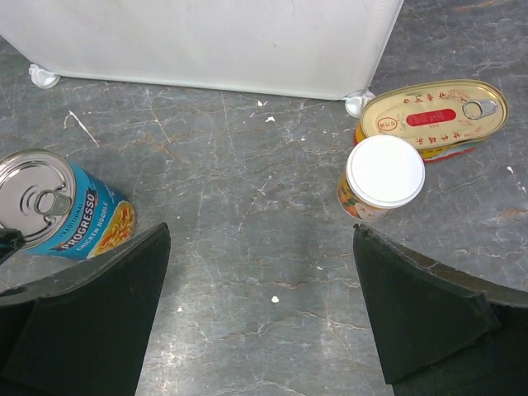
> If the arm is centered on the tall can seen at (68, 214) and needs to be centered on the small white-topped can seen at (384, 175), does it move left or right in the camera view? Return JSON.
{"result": "right"}
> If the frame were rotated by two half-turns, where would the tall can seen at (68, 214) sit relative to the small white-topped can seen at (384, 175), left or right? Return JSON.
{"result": "left"}
